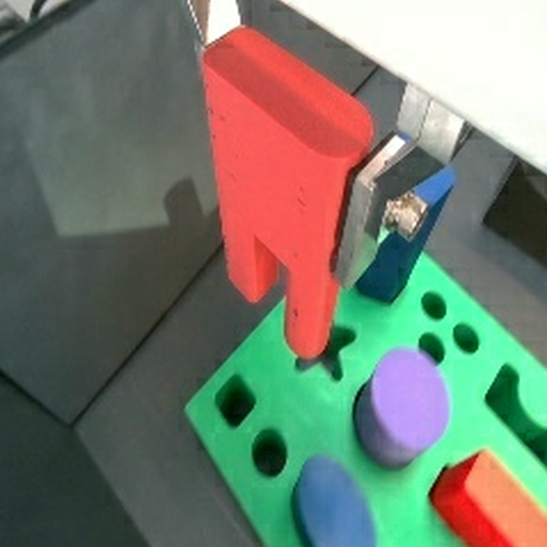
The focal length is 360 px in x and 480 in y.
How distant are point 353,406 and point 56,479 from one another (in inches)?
8.78

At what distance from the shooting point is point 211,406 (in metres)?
0.28

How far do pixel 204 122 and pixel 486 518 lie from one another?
338 millimetres

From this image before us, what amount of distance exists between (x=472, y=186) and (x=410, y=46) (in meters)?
0.43

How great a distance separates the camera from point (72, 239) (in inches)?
11.99

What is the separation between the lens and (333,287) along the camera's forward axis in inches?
6.03

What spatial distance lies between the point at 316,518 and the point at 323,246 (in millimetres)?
133

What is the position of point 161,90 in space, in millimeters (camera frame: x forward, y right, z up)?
(343, -109, 133)

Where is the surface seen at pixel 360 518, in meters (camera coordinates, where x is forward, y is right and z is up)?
(0.202, 0.049, -0.103)

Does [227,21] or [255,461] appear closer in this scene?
[227,21]

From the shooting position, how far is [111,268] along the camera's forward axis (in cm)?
32.5

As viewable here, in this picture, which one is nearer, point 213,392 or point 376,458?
point 376,458

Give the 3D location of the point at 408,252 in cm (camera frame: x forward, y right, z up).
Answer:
(26.6, 9.9, 1.1)

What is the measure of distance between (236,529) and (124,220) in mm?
225

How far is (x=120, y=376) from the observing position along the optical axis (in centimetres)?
33.6

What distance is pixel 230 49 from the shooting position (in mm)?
130

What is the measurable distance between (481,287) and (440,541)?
8.48 inches

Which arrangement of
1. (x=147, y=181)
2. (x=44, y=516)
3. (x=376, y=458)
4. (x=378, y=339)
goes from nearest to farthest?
(x=44, y=516)
(x=376, y=458)
(x=378, y=339)
(x=147, y=181)

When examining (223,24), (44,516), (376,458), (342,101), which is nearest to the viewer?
(342,101)

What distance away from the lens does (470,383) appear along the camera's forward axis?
287mm

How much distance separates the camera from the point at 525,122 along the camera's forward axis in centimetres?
6.4

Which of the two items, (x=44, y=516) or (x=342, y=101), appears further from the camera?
(x=44, y=516)

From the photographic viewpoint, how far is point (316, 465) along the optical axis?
0.21m
